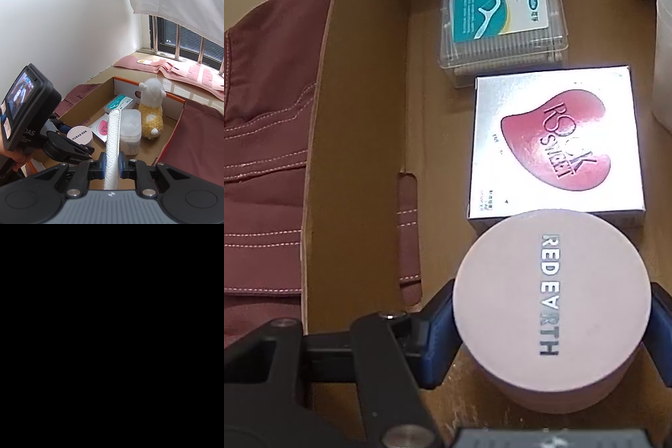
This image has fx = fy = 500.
Question: Compare the depth of the silver carton at (557, 155) and the round pink tin at (553, 306); which is closer to the camera?
Answer: The round pink tin.

Question: Compare the depth of the cardboard box at (330, 95) and the point at (251, 123); which is closer to the camera?
Answer: The cardboard box at (330, 95).

Question: Compare the depth of the point at (608, 402) and the point at (283, 163); which is closer to the camera?
Answer: The point at (608, 402).

Question: Compare the depth of the point at (379, 145) and the point at (238, 141); which is closer to the camera?
Answer: The point at (379, 145).

